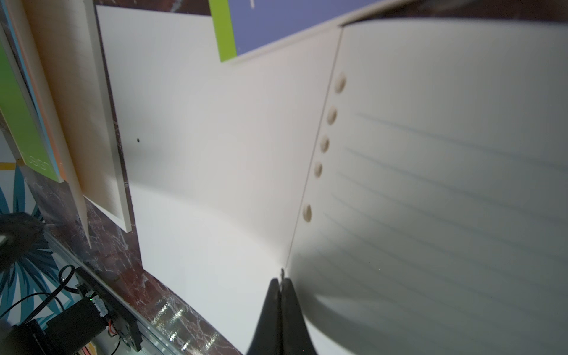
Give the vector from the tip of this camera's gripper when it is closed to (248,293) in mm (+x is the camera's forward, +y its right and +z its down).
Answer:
(36, -21, 22)

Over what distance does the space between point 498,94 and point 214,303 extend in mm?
196

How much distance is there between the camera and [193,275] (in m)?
0.164

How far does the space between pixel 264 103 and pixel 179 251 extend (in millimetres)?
140

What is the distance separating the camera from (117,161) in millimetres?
167

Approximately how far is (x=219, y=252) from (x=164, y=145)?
0.242 feet

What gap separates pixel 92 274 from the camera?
1.164 ft

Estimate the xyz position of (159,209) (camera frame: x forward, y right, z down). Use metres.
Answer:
(0.157, -0.095, 0.026)

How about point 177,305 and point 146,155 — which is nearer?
point 146,155

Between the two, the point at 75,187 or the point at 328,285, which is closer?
the point at 328,285

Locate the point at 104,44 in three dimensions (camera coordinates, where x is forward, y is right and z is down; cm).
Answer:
(12.7, -11.2, -7.8)

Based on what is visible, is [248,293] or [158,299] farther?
[158,299]

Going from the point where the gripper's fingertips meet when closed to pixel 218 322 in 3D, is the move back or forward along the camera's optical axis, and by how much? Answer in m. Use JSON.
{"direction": "forward", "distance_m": 0.075}

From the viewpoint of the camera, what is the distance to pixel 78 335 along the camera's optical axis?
305 mm

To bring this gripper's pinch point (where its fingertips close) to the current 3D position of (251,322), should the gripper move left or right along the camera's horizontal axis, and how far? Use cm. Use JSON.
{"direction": "left", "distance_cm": 2.1}

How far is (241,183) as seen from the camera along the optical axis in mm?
103

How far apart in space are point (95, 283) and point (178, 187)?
0.374 meters

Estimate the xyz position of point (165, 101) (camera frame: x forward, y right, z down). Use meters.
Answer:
(0.114, -0.065, -0.039)

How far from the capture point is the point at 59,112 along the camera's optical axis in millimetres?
191

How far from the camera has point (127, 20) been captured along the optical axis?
0.110 metres

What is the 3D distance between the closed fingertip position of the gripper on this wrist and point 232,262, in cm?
4.6

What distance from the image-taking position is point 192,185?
0.124 m

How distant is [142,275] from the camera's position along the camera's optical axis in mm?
232

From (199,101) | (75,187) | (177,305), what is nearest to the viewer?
(199,101)

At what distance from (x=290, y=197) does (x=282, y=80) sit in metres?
0.045

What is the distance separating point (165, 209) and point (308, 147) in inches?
5.05

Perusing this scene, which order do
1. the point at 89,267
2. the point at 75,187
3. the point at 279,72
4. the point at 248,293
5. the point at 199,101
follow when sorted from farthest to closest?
the point at 89,267 > the point at 75,187 > the point at 248,293 > the point at 199,101 > the point at 279,72
